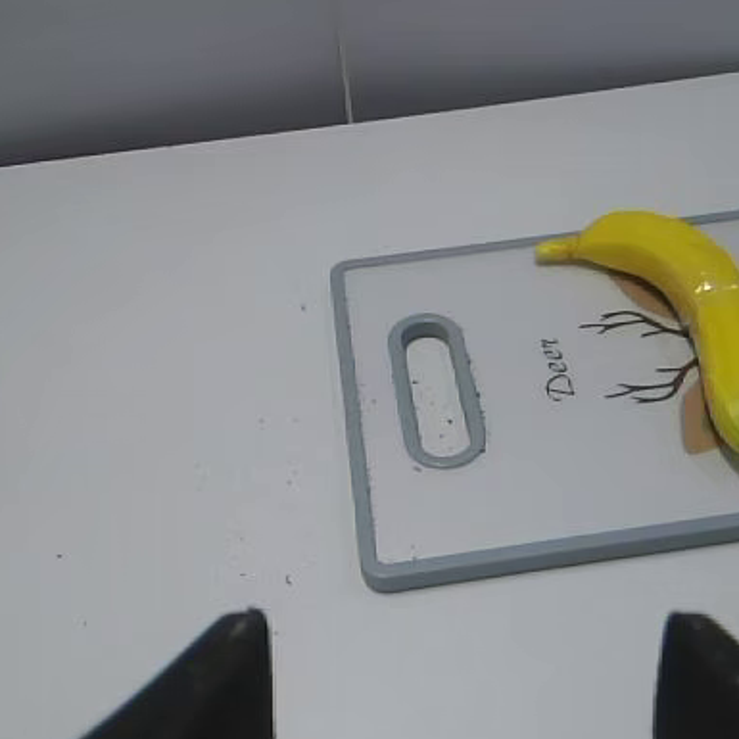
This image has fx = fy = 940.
(1) If the end effector travels 13 cm straight along where it's pointed, does it stop short of the board at (498, 500)? (Y/N)
Solution: Y
(2) lateral delta fingertips to the board at (498, 500)
Tell me briefly.
Solution: Maybe 2.0 cm to the right.
